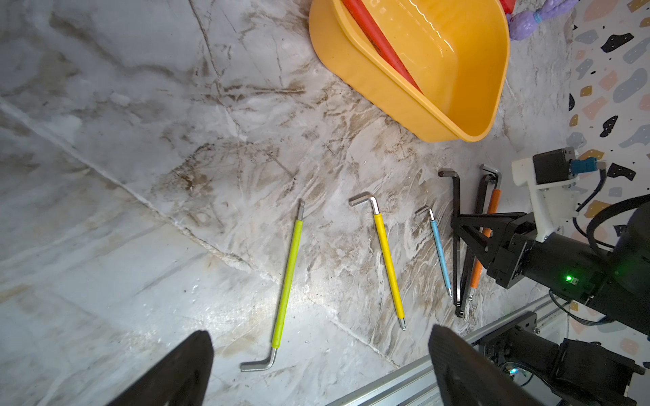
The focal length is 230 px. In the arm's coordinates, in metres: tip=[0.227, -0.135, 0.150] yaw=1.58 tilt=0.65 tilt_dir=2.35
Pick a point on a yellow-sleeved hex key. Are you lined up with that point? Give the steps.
Yellow-sleeved hex key: pixel (364, 196)
Spot straight below the gripper: (251, 264)
Gap right in the image ≈ 0.128 m
Gap up in the image ≈ 0.060 m
Image right, in the arm's axes = (cos(yaw), sin(yaw)) = (cos(1.58), sin(1.58)) = (-0.009, 1.000)
Image up, in the arm's axes = (-sin(yaw), cos(yaw)) = (-1.000, -0.009)
Move = gap right * image right + gap up * image up = 0.128 * (-0.009, 1.000) + 0.060 * (-1.000, -0.009) = (-0.061, 0.127) m
Target = tip + move = (0.227, -0.135) + (-0.061, 0.127) = (0.166, -0.008) m
Distance to move = sqrt((-0.061)^2 + 0.127^2) = 0.141 m
Lined up (within 0.02 m)? 0.141 >= 0.02, so no
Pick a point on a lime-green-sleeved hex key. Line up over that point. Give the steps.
Lime-green-sleeved hex key: pixel (256, 365)
Spot straight below the gripper: (251, 264)
Gap right in the image ≈ 0.003 m
Gap up in the image ≈ -0.094 m
Image right, in the arm's axes = (cos(yaw), sin(yaw)) = (cos(1.58), sin(1.58)) = (-0.009, 1.000)
Image up, in the arm's axes = (-sin(yaw), cos(yaw)) = (-1.000, -0.009)
Move = gap right * image right + gap up * image up = 0.003 * (-0.009, 1.000) + (-0.094) * (-1.000, -0.009) = (0.094, 0.004) m
Target = tip + move = (0.227, -0.135) + (0.094, 0.004) = (0.321, -0.131) m
Distance to move = sqrt(0.094^2 + 0.004^2) = 0.094 m
Lined up to begin with (within 0.02 m)? 0.094 >= 0.02, so no
